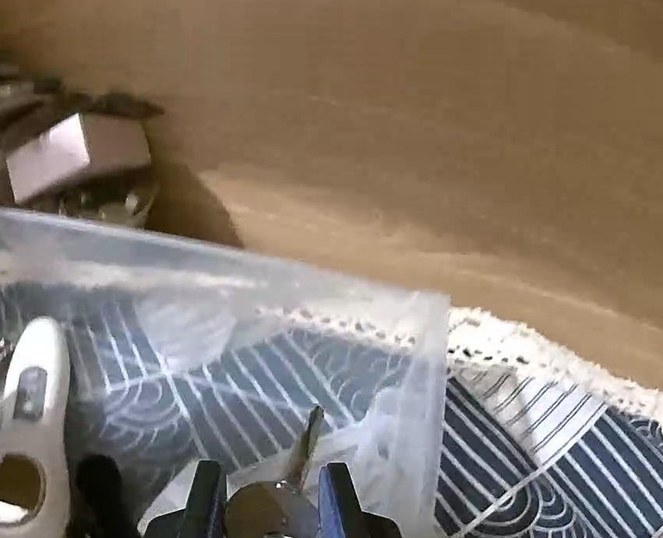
- The silver key at pixel (276, 508) is how far from the camera?
- Its depth is about 11.3 cm.
- From the camera's point of view, is the blue wave-patterned cloth at pixel (552, 469) or the spot at (373, 108) farther away?
- That's the spot at (373, 108).
- The spot at (613, 536) is how far from the camera?
- Maybe 18.2 cm.
- Find the depth of the spot at (502, 521).
- 18.7 cm from the camera.
- Tell me how far into the scene the spot at (80, 38) sits, measured from the camera.
- The spot at (80, 38) sits about 28.4 cm away.
- How far does the spot at (556, 488) lie from the point of view of this shot?
- Approximately 20.4 cm.
- Distance of the spot at (290, 239) from the lens?
- The depth is 33.2 cm.
